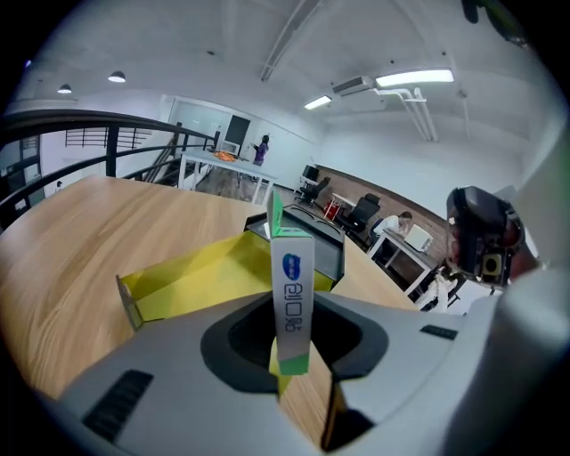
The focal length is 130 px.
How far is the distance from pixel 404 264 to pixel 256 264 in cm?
301.4

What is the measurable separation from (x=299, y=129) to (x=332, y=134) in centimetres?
124.7

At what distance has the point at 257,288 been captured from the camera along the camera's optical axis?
21.6 cm

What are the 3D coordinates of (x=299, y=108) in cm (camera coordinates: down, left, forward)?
(-424.2, -45.5, 385.2)

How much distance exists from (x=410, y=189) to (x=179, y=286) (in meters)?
3.385

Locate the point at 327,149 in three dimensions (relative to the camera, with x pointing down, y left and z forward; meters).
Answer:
(-2.916, -1.509, 4.503)

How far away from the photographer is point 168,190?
36.6cm

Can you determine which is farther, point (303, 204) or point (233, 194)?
point (303, 204)

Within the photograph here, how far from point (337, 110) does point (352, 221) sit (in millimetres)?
3664

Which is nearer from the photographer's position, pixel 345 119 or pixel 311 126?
pixel 345 119

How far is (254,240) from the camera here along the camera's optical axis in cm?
27.1

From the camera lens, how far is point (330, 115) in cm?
378.2

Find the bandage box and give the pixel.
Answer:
(293, 297)

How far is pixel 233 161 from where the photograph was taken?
1.615 meters

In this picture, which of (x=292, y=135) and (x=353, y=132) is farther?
(x=292, y=135)

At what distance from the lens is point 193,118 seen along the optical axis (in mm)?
3799

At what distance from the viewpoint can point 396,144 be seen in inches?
90.93

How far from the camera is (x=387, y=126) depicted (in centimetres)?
246.1
